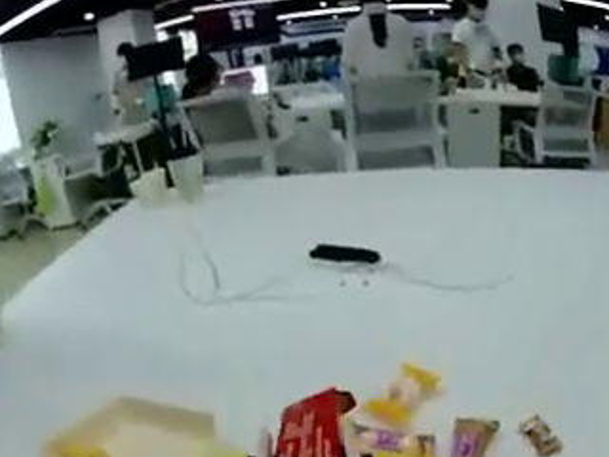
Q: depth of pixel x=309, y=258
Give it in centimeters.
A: About 67 cm
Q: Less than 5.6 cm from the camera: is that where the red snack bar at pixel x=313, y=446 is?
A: Nope
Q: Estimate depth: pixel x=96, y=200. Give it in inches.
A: About 145 in
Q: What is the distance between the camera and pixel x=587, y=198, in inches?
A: About 31 in
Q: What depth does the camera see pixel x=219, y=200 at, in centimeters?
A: About 102 cm
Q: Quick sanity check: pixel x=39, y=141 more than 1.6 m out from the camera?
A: Yep
